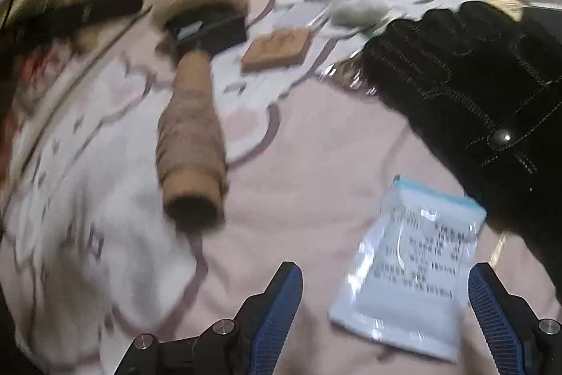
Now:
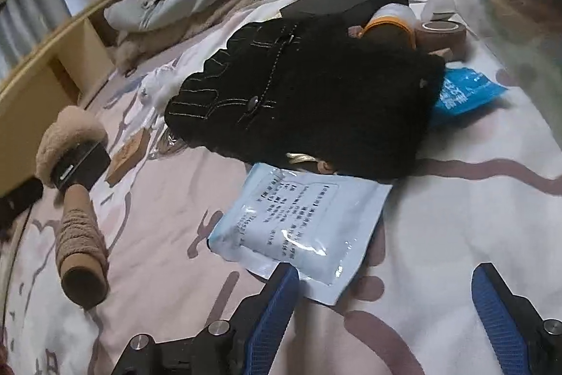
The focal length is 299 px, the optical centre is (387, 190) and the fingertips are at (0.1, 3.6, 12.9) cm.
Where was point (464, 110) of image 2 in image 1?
out of view
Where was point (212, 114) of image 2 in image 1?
[435, 96]
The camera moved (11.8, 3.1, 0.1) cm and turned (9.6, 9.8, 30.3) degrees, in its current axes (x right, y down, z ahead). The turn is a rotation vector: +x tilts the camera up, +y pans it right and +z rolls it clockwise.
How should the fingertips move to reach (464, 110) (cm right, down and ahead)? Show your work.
In image 1: out of view, so can't triangulate
Depth by eye ≈ 16.1 cm
Right of the camera ≈ 4.4 cm
Down from the camera ≈ -4.5 cm
From the fingertips = (right, down, depth) - fingertips = (4.4, -4.5, 16.1) - (0.1, 3.6, 12.9) = (4.3, -8.1, 3.2) cm
Between the fingers? no
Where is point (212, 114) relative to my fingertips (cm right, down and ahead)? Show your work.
In image 1: (435, 96)
Lens distortion: too large to triangulate
Depth by eye ≈ 21.0 cm
Right of the camera ≈ -14.5 cm
Down from the camera ≈ -6.3 cm
From the fingertips = (right, down, depth) - fingertips = (-14.5, -6.3, 21.0) - (0.1, 3.6, 12.9) = (-14.6, -9.9, 8.1) cm
Between the fingers? no
